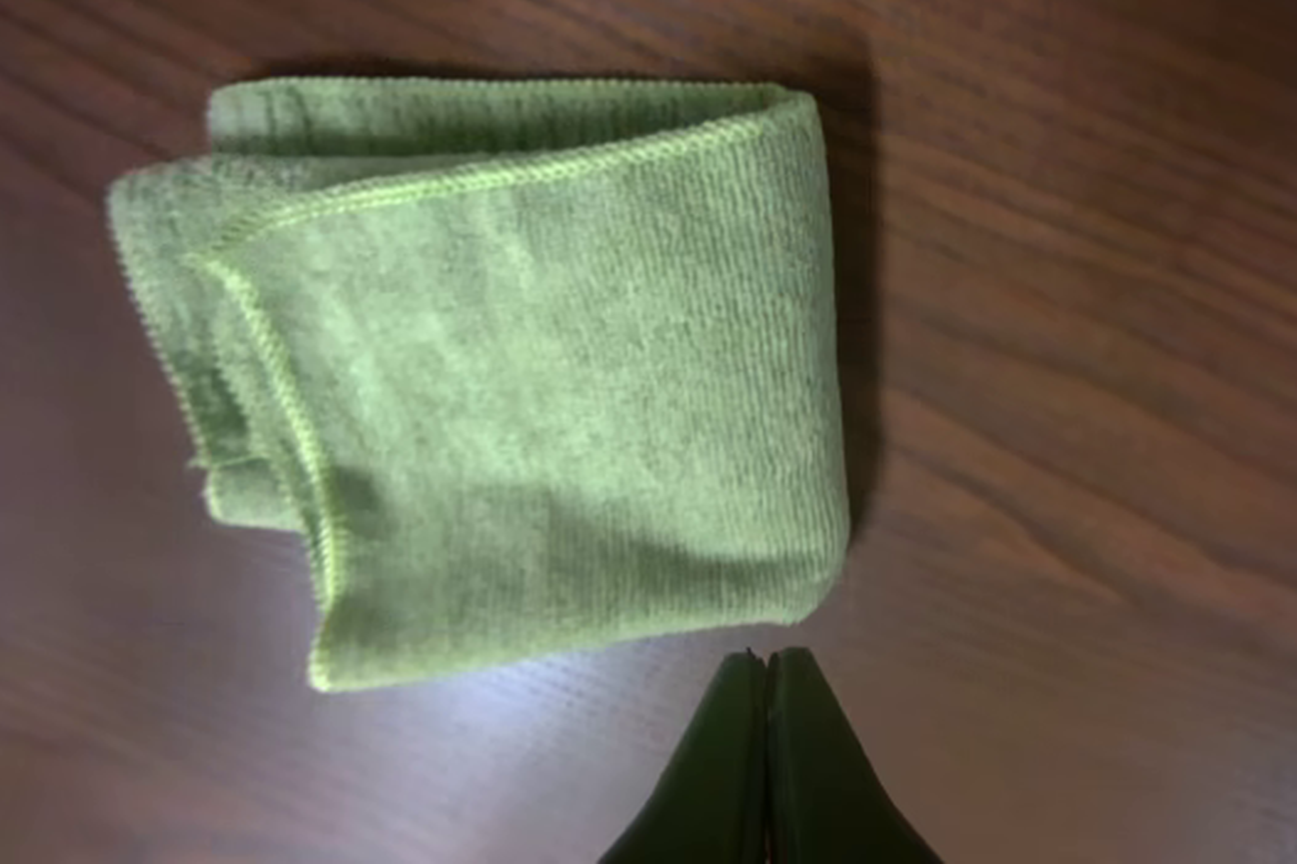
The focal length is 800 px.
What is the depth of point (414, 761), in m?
0.251
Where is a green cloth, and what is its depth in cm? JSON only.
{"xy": [481, 281], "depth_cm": 16.6}
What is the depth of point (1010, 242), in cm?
18.8
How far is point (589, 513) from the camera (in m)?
0.189
